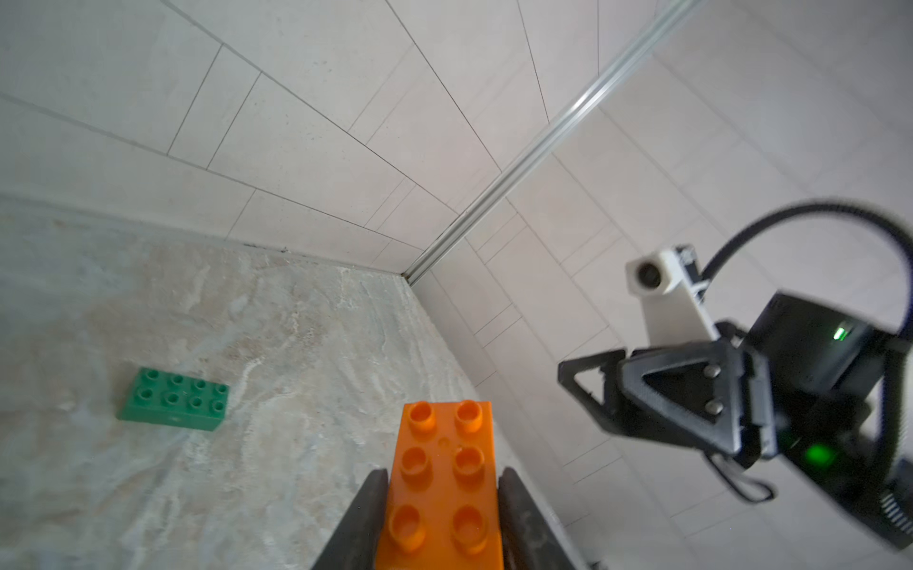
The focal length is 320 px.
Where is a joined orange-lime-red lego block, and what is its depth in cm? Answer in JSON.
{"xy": [442, 529], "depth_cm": 7.7}
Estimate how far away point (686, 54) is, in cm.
60.1
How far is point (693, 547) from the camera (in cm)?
58.8
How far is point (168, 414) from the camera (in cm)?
23.9
